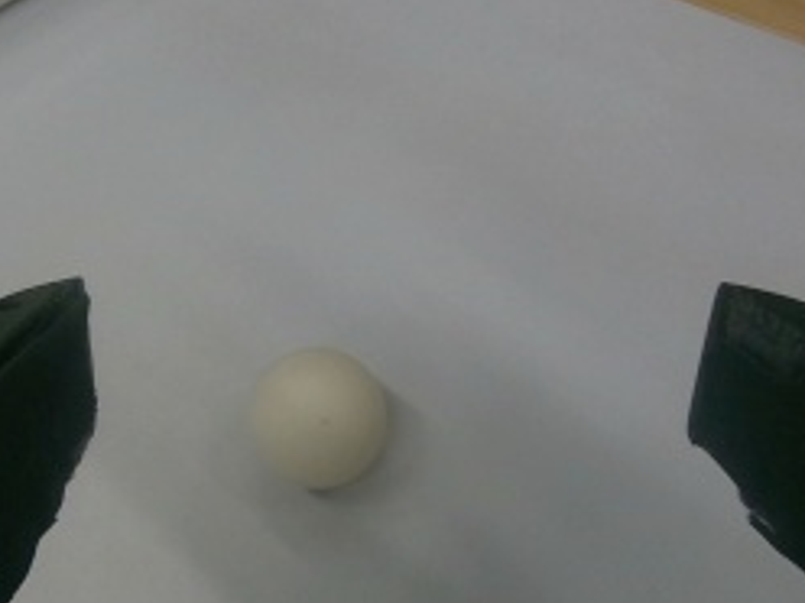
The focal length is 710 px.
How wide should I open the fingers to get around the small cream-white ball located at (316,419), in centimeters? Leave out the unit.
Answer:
3.8
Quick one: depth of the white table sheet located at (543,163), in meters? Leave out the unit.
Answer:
0.287
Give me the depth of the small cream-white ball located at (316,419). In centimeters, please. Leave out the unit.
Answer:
18.7
